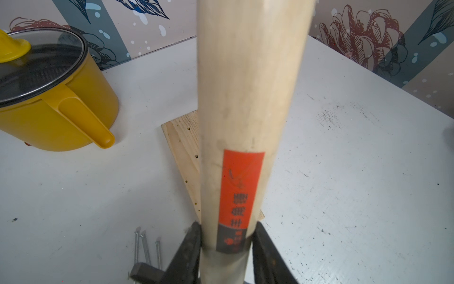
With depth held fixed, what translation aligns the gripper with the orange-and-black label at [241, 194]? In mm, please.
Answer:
Pointing the fingers straight at the orange-and-black label at [241, 194] calls for a shift of 6 mm to the right and 40 mm up.
